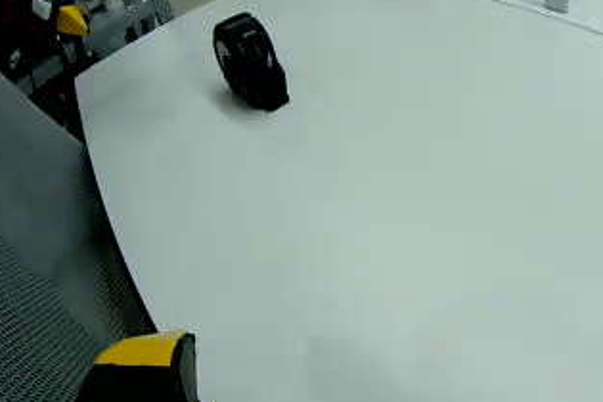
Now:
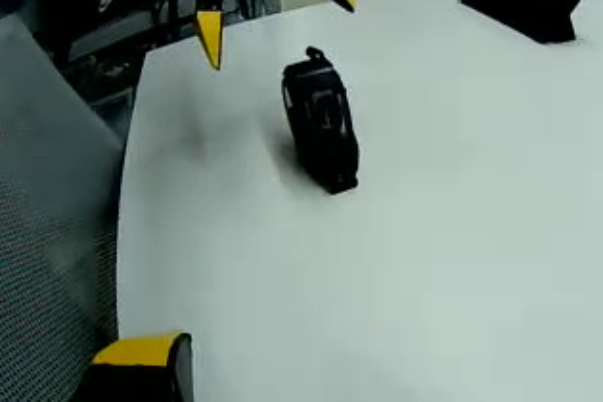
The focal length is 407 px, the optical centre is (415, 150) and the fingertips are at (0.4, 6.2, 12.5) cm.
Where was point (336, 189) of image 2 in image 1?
[273, 108]
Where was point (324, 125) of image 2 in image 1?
[255, 55]
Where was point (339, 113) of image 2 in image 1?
[265, 45]
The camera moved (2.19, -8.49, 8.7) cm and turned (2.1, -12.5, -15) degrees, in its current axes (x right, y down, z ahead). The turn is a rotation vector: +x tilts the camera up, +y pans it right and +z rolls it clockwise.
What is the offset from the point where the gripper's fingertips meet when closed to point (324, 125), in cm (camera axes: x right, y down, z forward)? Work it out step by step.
Same point in image 1: (255, 55)
Lens distortion: too large to triangulate
Estimated depth ≈ 30.2 cm
Right of the camera ≈ -6.9 cm
Down from the camera ≈ -1.9 cm
Offset = (right, down, depth) − fingertips = (-6.9, -1.9, 30.2) − (0.4, 6.2, 12.5) = (-7.3, -8.1, 17.7) cm
Between the fingers? no
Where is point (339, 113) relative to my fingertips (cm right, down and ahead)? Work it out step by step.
Same point in image 1: (265, 45)
Lens distortion: too large to triangulate
Estimated depth ≈ 30.6 cm
Right of the camera = (x − centre x) × depth ÷ focal length = (339 − 415) × 30.6 ÷ 407 = -5.7 cm
Down from the camera = (y − centre y) × depth ÷ focal length = (113 − 150) × 30.6 ÷ 407 = -2.8 cm
Offset = (right, down, depth) − fingertips = (-5.7, -2.8, 30.6) − (0.4, 6.2, 12.5) = (-6.1, -9.0, 18.1) cm
Between the fingers? no
